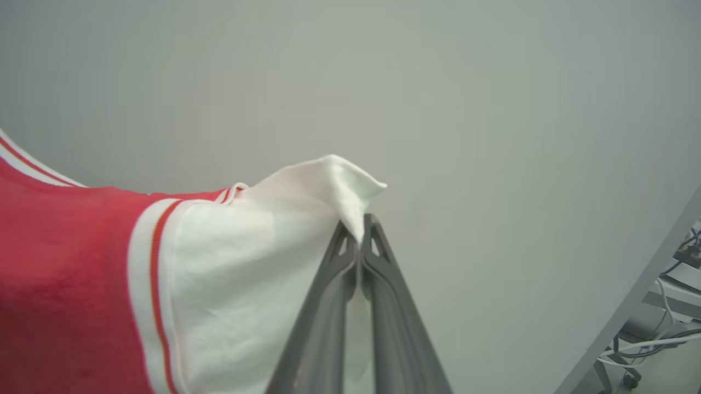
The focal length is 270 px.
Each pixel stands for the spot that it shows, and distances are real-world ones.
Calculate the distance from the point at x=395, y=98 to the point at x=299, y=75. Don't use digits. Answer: Four inches
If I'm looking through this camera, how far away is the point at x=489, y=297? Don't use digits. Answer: Thirteen inches
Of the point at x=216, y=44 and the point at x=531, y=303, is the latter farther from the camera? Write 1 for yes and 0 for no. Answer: 1
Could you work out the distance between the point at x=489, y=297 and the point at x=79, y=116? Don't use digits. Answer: Twenty-one inches
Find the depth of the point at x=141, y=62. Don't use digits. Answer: Eleven inches
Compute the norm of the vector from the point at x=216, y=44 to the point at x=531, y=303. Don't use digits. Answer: Nineteen inches
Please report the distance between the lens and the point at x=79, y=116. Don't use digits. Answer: Twelve inches
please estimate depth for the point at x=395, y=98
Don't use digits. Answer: Eleven inches
